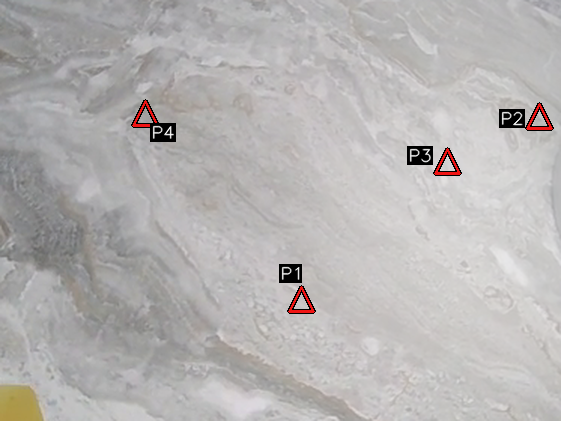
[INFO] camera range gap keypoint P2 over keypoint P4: 3.2 inches
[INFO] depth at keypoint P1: 13.1 inches
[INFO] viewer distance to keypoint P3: 15.6 inches
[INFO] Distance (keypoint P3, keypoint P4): 7.9 inches
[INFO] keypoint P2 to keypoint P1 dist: 9.7 inches
